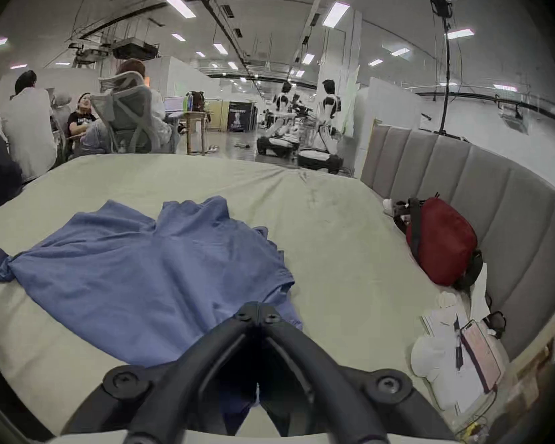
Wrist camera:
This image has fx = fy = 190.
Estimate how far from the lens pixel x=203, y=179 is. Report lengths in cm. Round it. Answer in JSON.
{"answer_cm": 64}
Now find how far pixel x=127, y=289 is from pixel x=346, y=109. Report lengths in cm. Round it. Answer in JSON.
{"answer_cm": 381}
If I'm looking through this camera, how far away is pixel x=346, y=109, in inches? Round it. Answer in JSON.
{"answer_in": 117}
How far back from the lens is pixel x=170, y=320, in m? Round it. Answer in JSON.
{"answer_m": 0.20}
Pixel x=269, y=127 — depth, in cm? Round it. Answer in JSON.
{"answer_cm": 358}
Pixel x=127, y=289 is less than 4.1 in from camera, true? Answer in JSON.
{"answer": false}
